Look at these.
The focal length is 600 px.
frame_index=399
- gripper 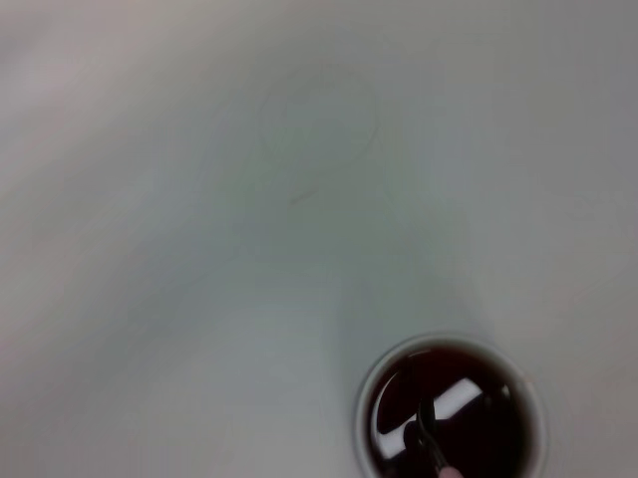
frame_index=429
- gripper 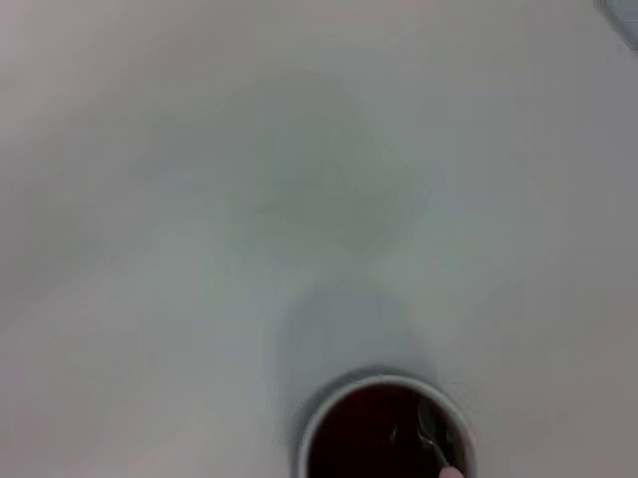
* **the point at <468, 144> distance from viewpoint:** 389 mm
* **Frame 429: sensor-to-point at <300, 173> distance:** 384 mm
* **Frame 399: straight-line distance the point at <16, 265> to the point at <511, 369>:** 317 mm
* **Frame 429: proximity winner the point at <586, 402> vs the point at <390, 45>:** the point at <586, 402>
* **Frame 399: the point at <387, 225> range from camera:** 374 mm
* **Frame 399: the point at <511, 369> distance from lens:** 335 mm
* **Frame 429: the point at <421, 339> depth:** 357 mm
